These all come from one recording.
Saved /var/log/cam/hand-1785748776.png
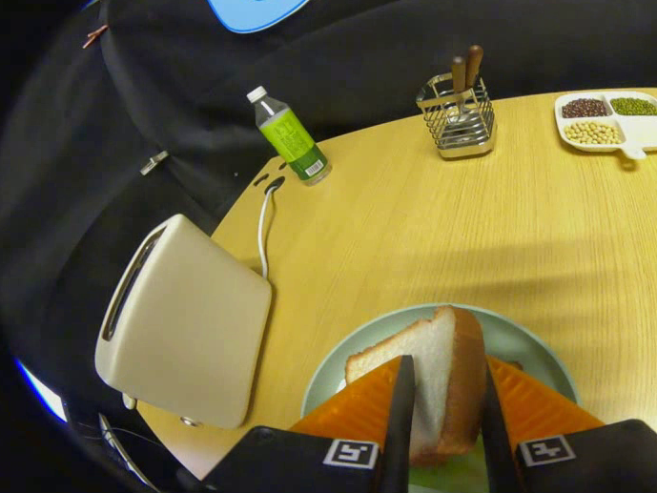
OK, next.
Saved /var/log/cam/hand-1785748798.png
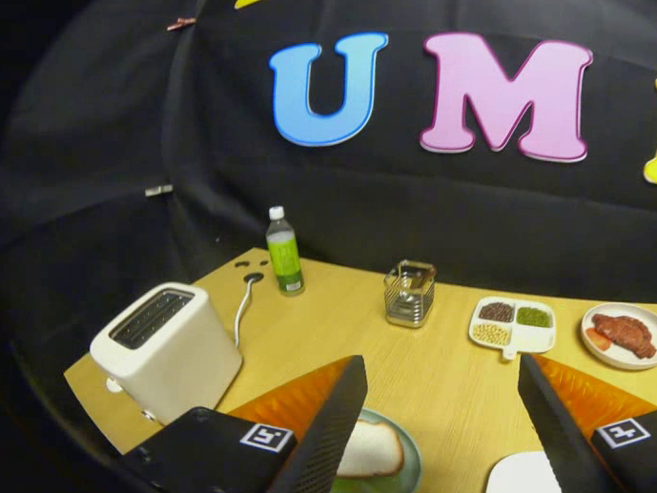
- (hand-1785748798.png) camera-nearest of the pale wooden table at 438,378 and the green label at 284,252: The pale wooden table.
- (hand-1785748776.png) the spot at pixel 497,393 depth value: 9.3 cm.
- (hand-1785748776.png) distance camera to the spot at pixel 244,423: 28.2 cm.
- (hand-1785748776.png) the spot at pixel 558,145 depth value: 28.6 cm.
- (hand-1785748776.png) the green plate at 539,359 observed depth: 14.7 cm.
